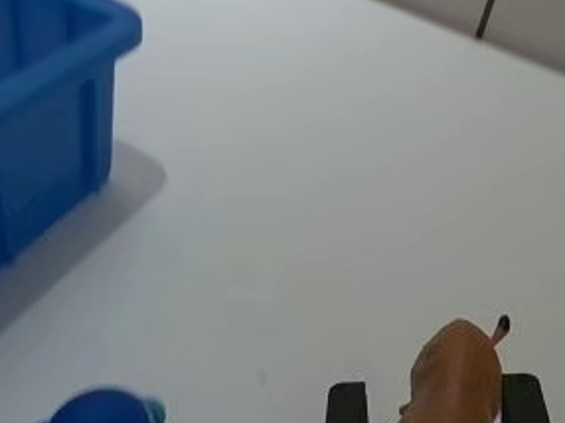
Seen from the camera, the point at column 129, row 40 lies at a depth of 280 millimeters.
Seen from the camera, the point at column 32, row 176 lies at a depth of 278 millimeters.
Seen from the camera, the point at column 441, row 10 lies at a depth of 483 millimeters.
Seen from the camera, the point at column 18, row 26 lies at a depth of 308 millimeters.
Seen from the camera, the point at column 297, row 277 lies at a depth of 304 millimeters.
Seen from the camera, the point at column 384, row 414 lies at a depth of 262 millimeters.
